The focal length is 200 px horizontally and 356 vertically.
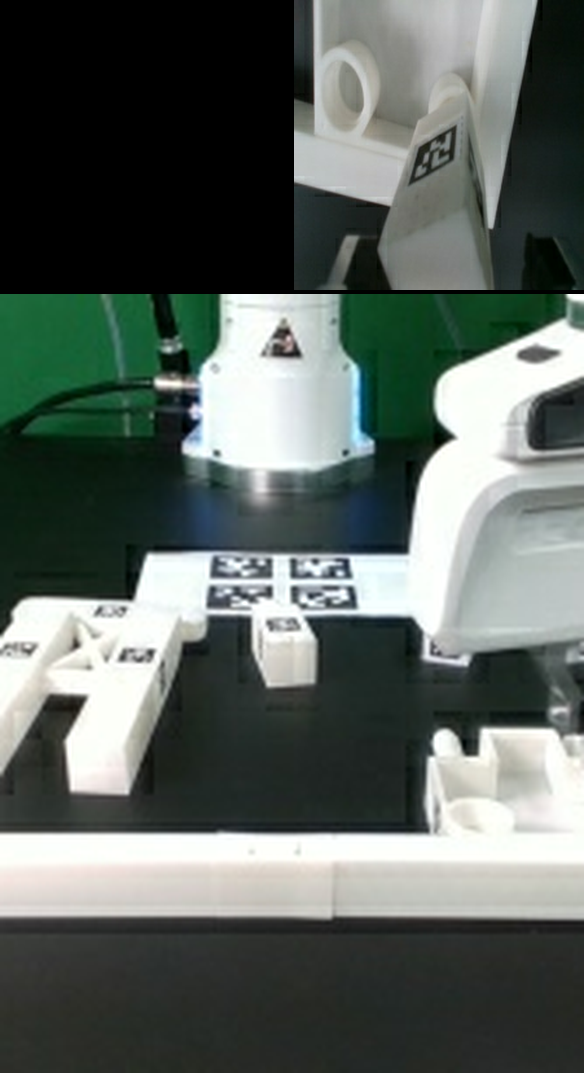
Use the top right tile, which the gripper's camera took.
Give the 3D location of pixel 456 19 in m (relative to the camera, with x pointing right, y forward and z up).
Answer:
(0.011, 0.143, 0.048)

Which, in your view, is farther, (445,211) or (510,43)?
(510,43)

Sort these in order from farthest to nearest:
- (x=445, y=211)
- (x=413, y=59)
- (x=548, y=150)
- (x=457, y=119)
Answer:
(x=548, y=150), (x=413, y=59), (x=457, y=119), (x=445, y=211)

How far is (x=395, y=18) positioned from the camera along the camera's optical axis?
14.1 cm

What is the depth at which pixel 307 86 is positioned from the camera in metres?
0.148

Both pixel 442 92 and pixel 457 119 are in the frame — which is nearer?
pixel 457 119

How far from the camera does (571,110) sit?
16.2 cm

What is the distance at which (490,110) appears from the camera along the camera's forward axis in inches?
5.11

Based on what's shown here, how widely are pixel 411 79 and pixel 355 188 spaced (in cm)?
5.8

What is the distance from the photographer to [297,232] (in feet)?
0.572

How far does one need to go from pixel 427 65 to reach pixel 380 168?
53 mm

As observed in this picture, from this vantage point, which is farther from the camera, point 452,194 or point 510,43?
point 510,43

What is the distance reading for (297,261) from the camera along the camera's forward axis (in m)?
0.180

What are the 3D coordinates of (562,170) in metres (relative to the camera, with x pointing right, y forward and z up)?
(0.103, 0.173, -0.013)

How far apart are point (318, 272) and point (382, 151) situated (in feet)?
0.350

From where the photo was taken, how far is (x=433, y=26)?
143 mm

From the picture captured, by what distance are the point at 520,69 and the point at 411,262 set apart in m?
0.094

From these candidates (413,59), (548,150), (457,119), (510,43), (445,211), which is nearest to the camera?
(445,211)

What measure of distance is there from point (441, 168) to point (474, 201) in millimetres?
15

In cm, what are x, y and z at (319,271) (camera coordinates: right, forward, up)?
(-10.9, 18.4, -6.5)

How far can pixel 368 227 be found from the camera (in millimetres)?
177

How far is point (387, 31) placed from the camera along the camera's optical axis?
0.467 ft

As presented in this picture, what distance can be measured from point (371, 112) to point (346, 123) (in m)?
0.018
